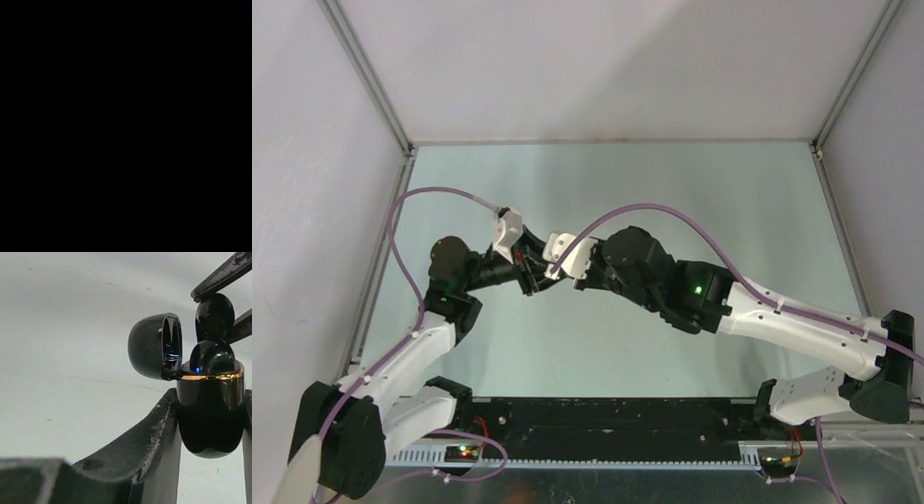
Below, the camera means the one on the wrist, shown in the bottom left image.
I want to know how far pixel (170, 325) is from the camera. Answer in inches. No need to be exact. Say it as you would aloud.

five inches

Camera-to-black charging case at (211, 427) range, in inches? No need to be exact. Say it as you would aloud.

four inches

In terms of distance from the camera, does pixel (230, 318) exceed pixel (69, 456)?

no

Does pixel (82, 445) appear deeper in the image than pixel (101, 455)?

yes

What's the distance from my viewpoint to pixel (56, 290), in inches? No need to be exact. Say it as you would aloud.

twenty-four inches

